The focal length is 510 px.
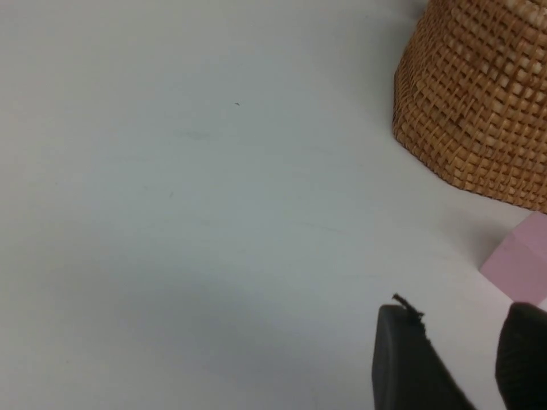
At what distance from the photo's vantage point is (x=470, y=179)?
0.354 m

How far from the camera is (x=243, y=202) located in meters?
0.298

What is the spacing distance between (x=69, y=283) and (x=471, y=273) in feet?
0.724

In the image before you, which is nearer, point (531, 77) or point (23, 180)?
point (23, 180)

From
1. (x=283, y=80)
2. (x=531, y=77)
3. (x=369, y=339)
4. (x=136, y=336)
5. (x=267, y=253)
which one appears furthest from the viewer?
(x=283, y=80)

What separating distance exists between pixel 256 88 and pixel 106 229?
7.11 inches

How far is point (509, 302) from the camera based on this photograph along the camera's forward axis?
29.7 centimetres

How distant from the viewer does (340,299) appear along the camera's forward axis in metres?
0.266

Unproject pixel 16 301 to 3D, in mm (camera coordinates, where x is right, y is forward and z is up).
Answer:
(-111, 219, -42)

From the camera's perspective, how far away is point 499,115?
12.70 inches

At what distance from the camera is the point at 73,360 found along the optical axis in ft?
0.681

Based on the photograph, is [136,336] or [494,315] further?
[494,315]

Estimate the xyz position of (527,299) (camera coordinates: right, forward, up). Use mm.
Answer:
(142, 293, -53)

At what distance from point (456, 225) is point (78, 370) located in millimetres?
240

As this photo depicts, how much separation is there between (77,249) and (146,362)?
0.069 m

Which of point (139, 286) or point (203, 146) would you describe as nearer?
point (139, 286)

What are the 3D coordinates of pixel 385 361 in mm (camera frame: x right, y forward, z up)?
(22, 104, -31)

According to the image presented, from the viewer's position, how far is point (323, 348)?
0.796 ft

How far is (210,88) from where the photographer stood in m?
0.374

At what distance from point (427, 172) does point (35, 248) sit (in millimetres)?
258

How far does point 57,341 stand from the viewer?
0.211m

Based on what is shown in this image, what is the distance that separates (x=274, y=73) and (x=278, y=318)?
0.229m

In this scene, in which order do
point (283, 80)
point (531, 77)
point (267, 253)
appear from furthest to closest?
point (283, 80) → point (531, 77) → point (267, 253)
